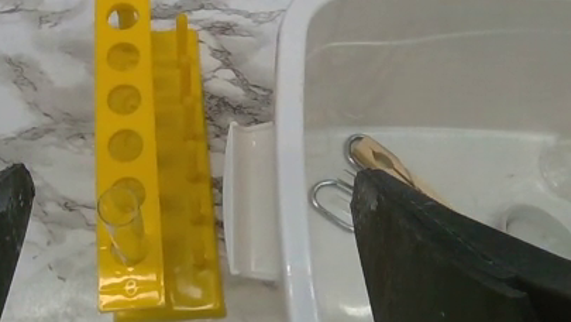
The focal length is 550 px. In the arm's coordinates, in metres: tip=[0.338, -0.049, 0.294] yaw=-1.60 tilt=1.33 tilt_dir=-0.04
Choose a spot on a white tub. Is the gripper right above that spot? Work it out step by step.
White tub: at (464, 72)
Where the gripper would land: (185, 305)
Offset right in the image ≈ 0.185 m
Offset up in the image ≈ 0.141 m
Image right, in the arm's axes = (cos(yaw), sin(yaw)) = (cos(-1.60), sin(-1.60)) = (-0.029, -1.000)
Image up, in the arm's axes = (-sin(yaw), cos(yaw)) = (1.000, -0.029)
Move = offset right · image right + offset up · image up = 0.185 · (-0.029, -1.000) + 0.141 · (1.000, -0.029) = (0.136, -0.189) m
Goal = tip + move = (0.338, -0.049) + (0.136, -0.189) = (0.474, -0.238) m
Distance to move = √(0.136² + (-0.189)²) = 0.233 m
Lined up (within 0.02 m)? 0.233 ≥ 0.02, so no
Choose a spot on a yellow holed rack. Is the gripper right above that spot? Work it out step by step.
Yellow holed rack: at (158, 247)
Where the gripper would land: (185, 305)
Offset right in the image ≈ -0.017 m
Offset up in the image ≈ 0.024 m
Image right, in the arm's axes = (cos(yaw), sin(yaw)) = (cos(-1.60), sin(-1.60)) = (-0.029, -1.000)
Image up, in the arm's axes = (-sin(yaw), cos(yaw)) = (1.000, -0.029)
Move = offset right · image right + offset up · image up = -0.017 · (-0.029, -1.000) + 0.024 · (1.000, -0.029) = (0.024, 0.016) m
Goal = tip + move = (0.338, -0.049) + (0.024, 0.016) = (0.362, -0.033) m
Distance to move = √(0.024² + 0.016²) = 0.029 m
Lined up (within 0.02 m)? 0.029 ≥ 0.02, so no
